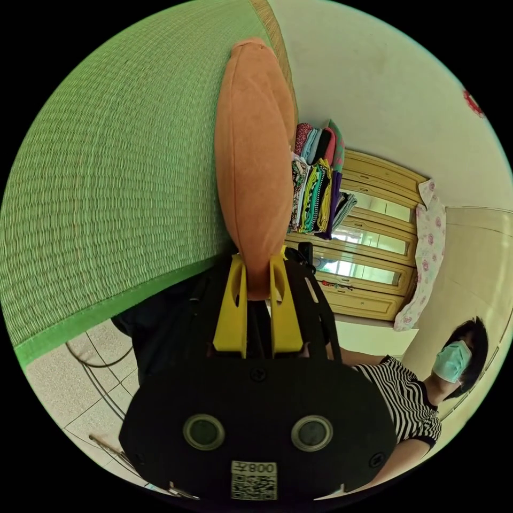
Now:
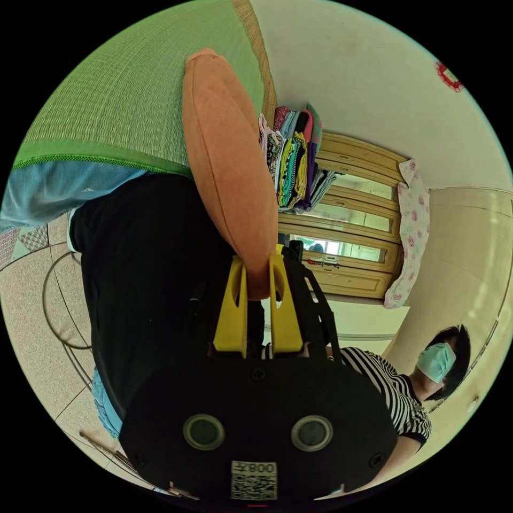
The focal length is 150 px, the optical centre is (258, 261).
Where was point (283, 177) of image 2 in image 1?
[306, 210]
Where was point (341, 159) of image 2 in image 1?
[361, 179]
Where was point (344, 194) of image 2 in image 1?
[362, 216]
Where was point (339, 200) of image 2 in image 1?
[357, 221]
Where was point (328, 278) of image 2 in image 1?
[341, 299]
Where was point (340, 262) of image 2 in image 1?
[353, 284]
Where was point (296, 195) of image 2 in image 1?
[318, 229]
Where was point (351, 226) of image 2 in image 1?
[367, 249]
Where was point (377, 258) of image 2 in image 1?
[391, 281]
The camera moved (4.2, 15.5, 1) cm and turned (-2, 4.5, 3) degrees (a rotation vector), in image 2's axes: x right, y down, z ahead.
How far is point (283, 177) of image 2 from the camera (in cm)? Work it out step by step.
Same point in image 1: (306, 210)
Lens distortion: too large to triangulate
Depth ≈ 76.4 cm
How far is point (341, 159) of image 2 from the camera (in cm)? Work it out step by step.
Same point in image 1: (361, 179)
Lens distortion: too large to triangulate
Depth ≈ 136.2 cm
